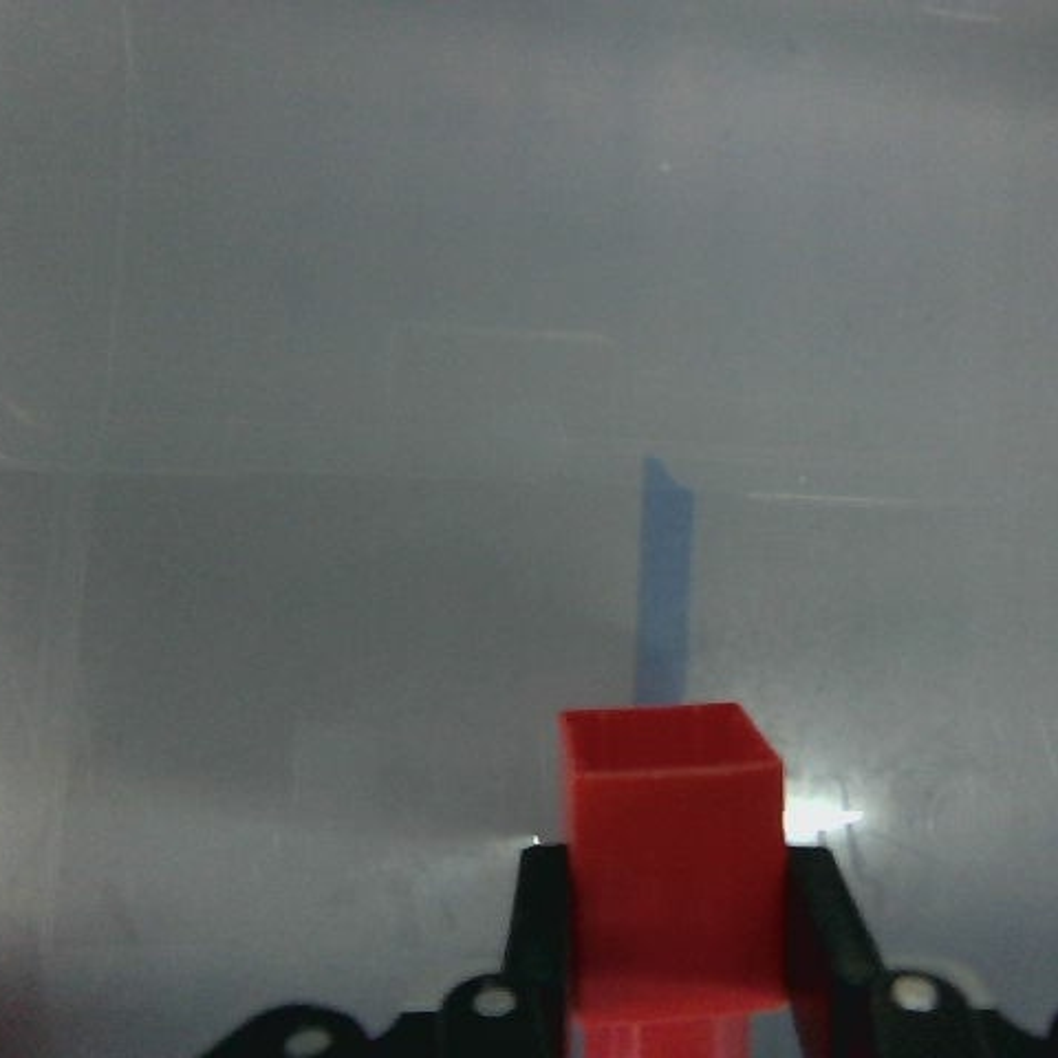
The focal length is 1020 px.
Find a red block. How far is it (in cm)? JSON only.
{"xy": [677, 854], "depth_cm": 14.4}
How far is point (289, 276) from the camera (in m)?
0.185
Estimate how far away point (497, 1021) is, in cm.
10.8
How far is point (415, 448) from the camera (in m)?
0.189
